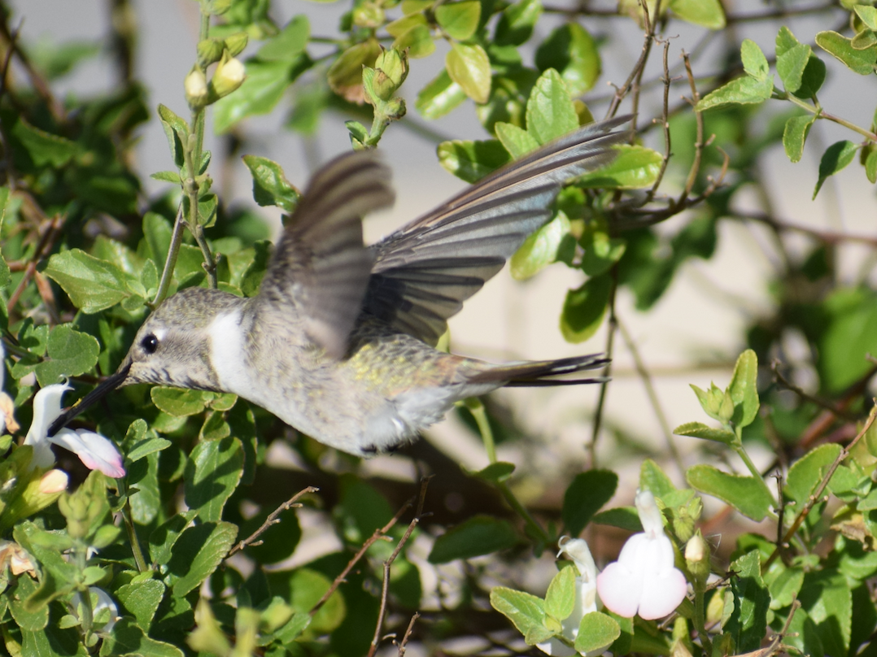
From the camera, how far is the white flower at pixel 643,570?
Answer: roughly 8.6 inches
What is the direct line distance between the white flower at pixel 643,570 and the point at 369,16?
Answer: roughly 4.7 inches
Work out how far the point at 488,154 is from the camera's viewpoint.
Answer: roughly 10.6 inches
